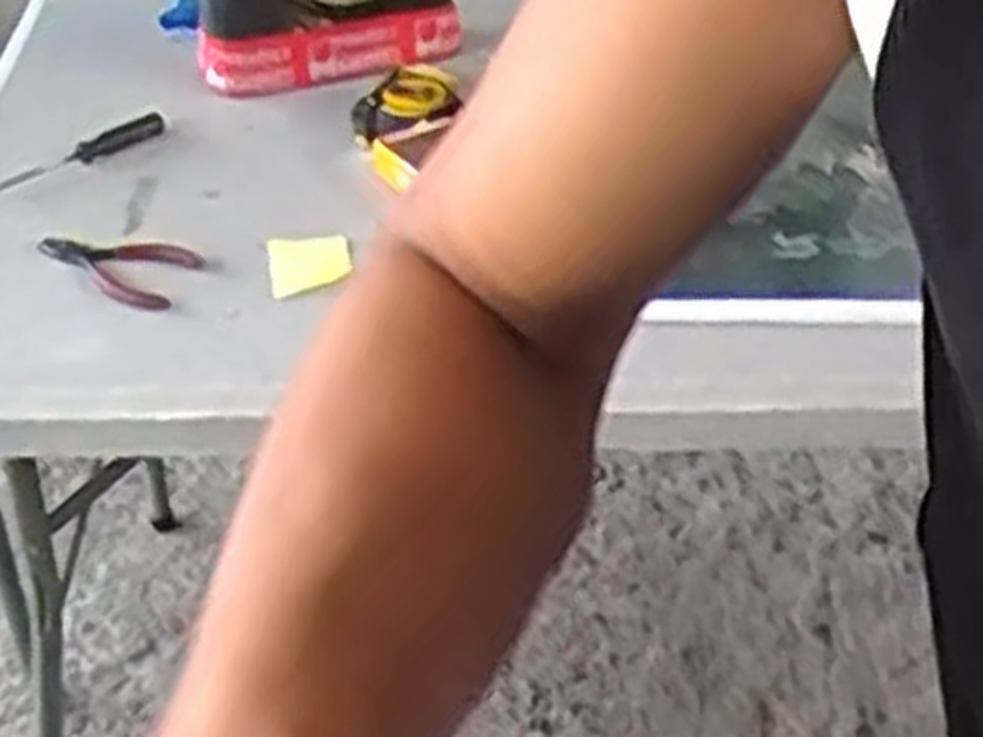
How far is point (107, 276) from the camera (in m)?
0.921
